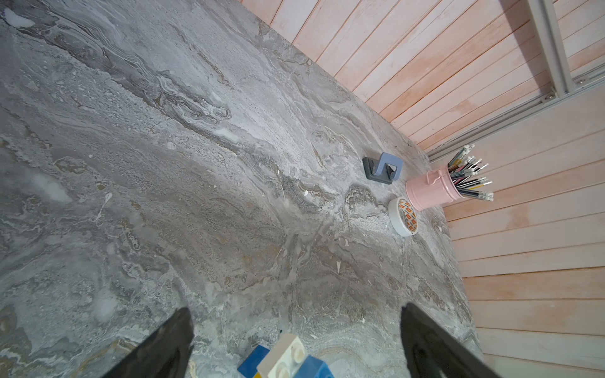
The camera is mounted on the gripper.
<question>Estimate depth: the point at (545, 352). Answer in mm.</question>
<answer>530 mm</answer>
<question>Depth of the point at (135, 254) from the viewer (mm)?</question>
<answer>213 mm</answer>
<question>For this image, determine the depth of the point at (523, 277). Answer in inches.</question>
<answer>23.3 in</answer>
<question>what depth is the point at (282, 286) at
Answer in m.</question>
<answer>0.291 m</answer>
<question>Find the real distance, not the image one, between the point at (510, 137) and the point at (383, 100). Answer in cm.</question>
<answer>44.2 cm</answer>
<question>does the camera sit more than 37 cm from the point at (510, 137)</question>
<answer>Yes</answer>
